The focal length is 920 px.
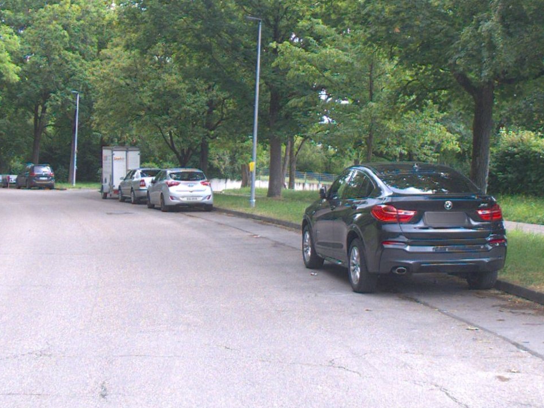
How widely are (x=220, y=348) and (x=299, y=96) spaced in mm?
23954

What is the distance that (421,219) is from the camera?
11365mm

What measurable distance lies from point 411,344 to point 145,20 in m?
25.6

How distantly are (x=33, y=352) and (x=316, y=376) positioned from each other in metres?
2.48

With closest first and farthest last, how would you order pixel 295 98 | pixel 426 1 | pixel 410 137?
1. pixel 426 1
2. pixel 410 137
3. pixel 295 98

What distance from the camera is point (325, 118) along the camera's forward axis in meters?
26.4

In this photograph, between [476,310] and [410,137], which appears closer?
[476,310]

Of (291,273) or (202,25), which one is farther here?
(202,25)

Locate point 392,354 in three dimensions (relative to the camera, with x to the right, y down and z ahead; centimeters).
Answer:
(100, 120, 781)

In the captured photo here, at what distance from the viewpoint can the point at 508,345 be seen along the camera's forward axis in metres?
8.37

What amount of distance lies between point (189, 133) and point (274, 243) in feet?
72.8

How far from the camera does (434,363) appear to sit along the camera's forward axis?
762 centimetres

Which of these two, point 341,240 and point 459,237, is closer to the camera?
point 459,237

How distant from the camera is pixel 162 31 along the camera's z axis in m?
33.9

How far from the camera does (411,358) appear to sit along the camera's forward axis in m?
7.71

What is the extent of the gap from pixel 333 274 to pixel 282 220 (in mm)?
11641

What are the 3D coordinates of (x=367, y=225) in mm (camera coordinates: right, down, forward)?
(1195, 249, 11590)

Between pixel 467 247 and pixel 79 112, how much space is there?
6066 cm

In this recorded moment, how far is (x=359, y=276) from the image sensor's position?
1211 centimetres

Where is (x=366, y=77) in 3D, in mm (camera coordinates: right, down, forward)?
(2520, -3229, 24644)

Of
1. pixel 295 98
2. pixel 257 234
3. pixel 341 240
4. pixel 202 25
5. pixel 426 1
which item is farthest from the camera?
pixel 202 25

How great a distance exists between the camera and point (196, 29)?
36594 millimetres

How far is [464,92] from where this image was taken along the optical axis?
20.7m
